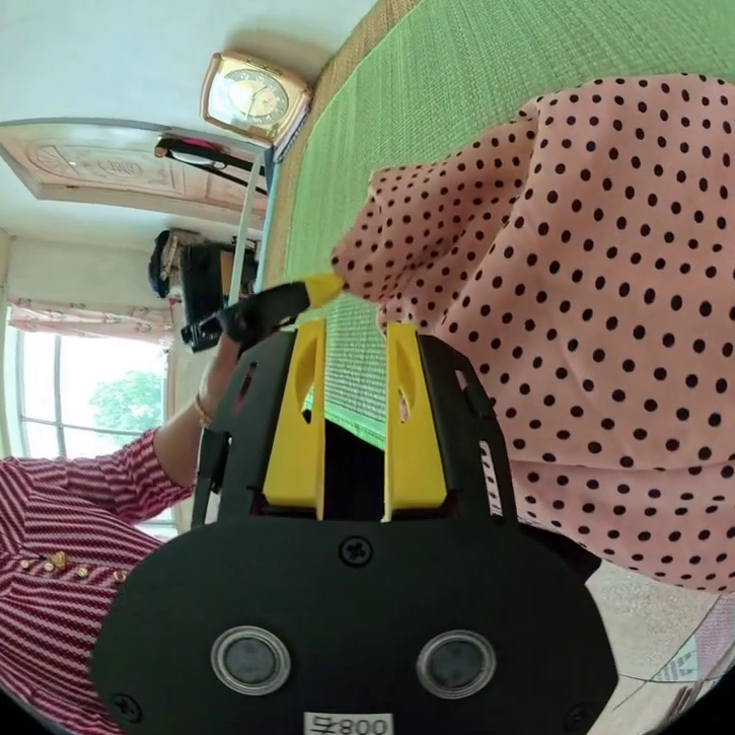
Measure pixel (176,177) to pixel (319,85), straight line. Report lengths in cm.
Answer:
124.0 centimetres.
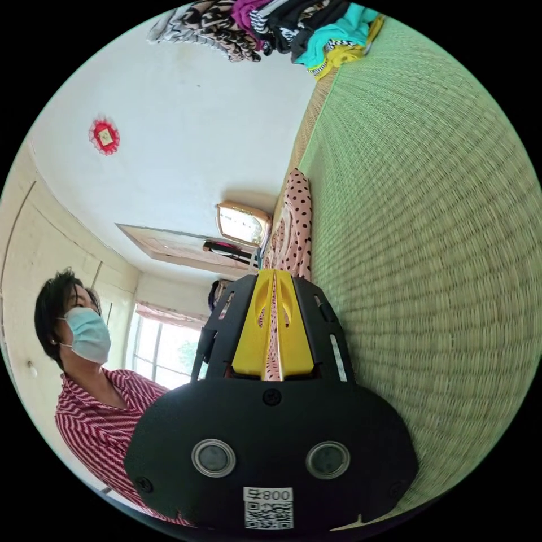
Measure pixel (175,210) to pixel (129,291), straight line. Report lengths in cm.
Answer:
295.9 centimetres.
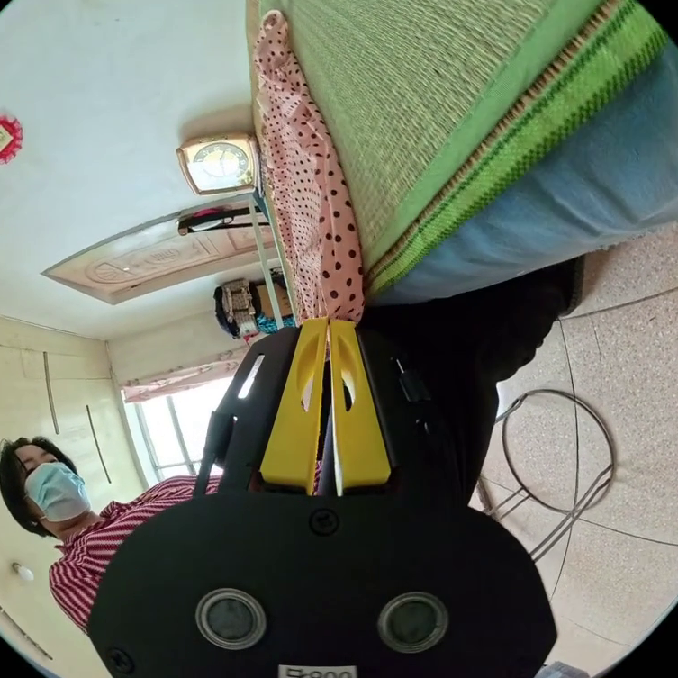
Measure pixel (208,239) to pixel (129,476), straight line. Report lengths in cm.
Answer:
337.8 centimetres.
